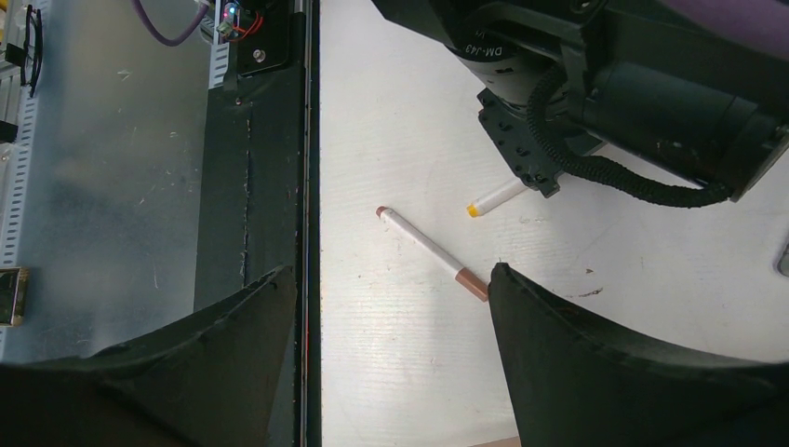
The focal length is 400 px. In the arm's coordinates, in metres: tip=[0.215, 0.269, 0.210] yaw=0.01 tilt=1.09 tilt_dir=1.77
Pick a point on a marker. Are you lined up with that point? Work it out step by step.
Marker: at (461, 274)
Spot straight below the gripper: (475, 288)
Gap right in the image ≈ -0.011 m
Gap up in the image ≈ 0.012 m
Image right, in the arm's axes = (cos(yaw), sin(yaw)) = (cos(0.01), sin(0.01)) = (1.000, 0.010)
Image up, in the arm's axes = (-sin(yaw), cos(yaw)) = (-0.010, 1.000)
Move = gap right × image right + gap up × image up = -0.011 × (1.000, 0.010) + 0.012 × (-0.010, 1.000) = (-0.011, 0.012) m
Target = tip + move = (0.215, 0.269) + (-0.011, 0.012) = (0.204, 0.281) m
Length of the move = √((-0.011)² + 0.012²) = 0.016 m
Lined up (within 0.02 m)? 0.016 < 0.02, so yes
